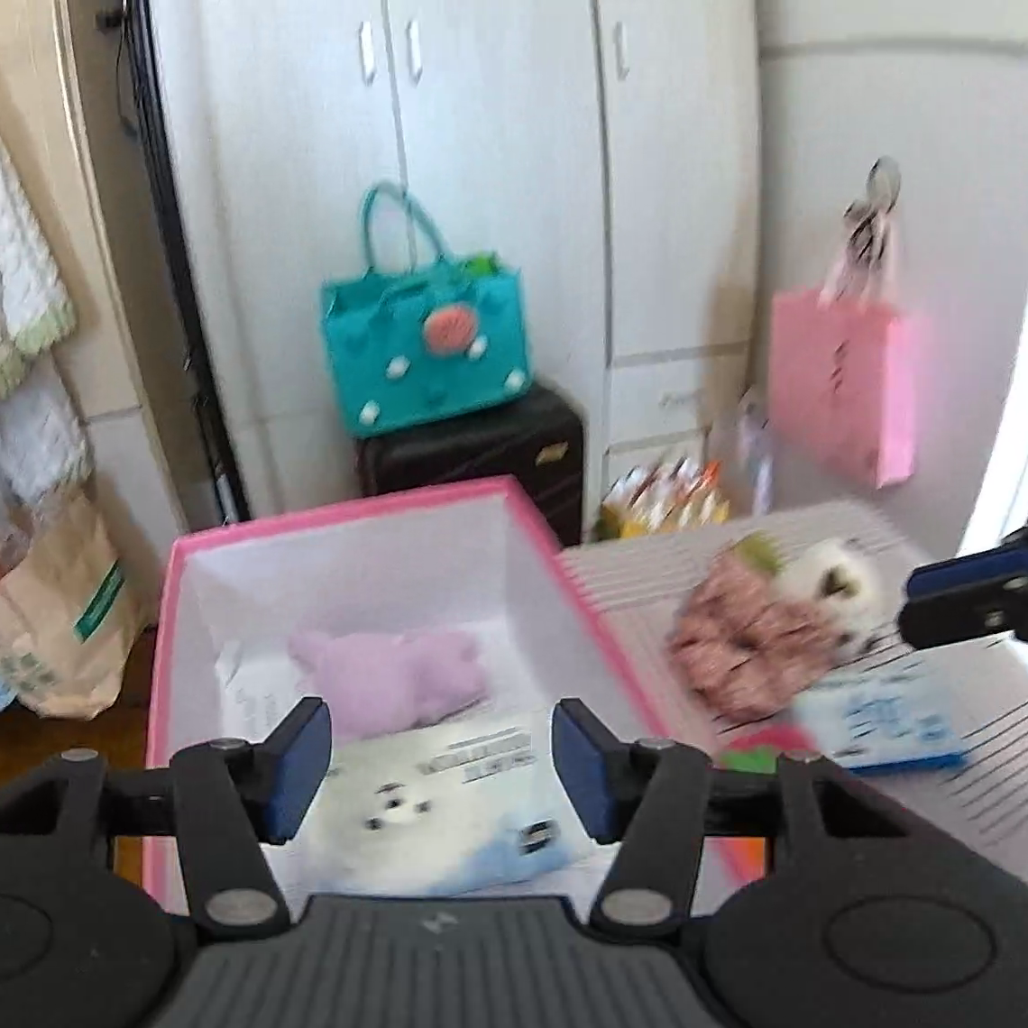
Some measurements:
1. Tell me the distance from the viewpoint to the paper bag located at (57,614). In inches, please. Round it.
39 inches
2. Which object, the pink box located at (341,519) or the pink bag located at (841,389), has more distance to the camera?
The pink bag
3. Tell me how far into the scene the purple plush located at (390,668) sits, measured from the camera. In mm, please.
383 millimetres
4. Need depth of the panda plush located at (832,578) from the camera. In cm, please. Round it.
37 centimetres
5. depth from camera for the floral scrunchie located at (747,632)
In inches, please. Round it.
15 inches
